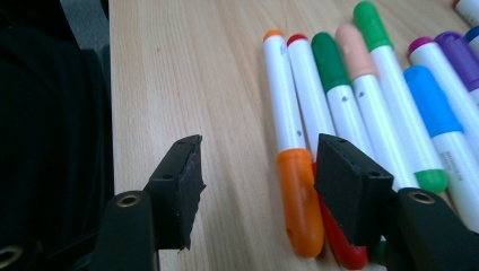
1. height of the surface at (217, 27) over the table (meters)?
0.000
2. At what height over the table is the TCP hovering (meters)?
0.022
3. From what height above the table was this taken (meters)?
0.125
